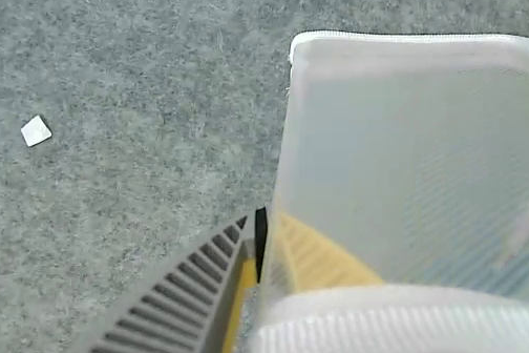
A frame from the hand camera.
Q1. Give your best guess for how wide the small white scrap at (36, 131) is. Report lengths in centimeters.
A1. About 1.4 cm.

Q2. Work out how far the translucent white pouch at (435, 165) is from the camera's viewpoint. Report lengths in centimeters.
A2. About 19.4 cm.

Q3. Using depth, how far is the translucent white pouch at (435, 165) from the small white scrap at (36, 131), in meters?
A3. About 0.203 m.

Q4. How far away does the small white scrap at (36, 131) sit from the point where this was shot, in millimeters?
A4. About 255 mm.

